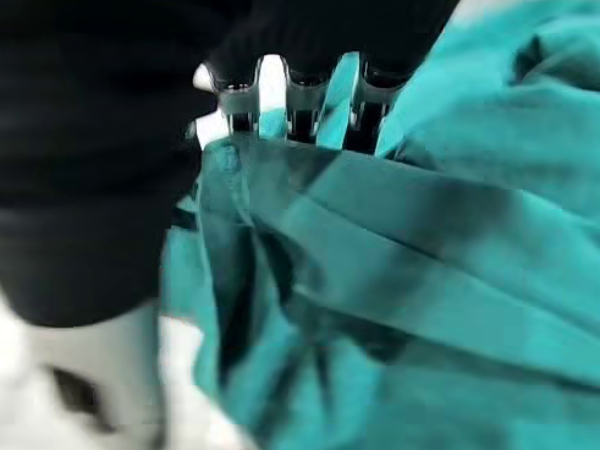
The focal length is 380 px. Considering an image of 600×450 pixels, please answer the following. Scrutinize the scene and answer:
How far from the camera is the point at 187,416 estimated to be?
0.133 m

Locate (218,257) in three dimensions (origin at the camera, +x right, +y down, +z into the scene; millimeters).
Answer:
(-30, 12, 137)

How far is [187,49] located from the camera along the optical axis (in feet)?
0.174

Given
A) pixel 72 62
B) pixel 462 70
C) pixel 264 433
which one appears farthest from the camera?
pixel 462 70

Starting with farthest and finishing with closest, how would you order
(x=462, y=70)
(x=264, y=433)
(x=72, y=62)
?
(x=462, y=70) > (x=264, y=433) > (x=72, y=62)

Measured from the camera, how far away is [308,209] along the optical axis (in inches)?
5.50

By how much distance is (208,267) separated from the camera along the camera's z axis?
13.6cm

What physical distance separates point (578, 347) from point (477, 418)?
0.136 feet

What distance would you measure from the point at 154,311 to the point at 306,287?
7.6cm

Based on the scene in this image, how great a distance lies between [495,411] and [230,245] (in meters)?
0.107

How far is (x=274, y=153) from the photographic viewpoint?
0.137 m

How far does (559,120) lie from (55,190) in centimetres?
19.0

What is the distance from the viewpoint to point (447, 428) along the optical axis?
12.9cm

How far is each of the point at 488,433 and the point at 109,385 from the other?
0.122 meters

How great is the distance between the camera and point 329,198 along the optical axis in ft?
0.461

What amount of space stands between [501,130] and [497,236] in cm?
5.3

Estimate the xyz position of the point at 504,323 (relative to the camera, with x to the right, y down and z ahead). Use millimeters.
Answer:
(70, 34, 137)

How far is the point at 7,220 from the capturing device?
0.155 feet

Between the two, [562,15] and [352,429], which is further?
[562,15]

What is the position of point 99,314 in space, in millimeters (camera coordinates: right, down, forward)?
(-34, 15, 62)

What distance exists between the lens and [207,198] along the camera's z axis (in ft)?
0.443

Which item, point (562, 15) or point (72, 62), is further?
point (562, 15)

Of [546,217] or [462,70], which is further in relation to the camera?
[462,70]
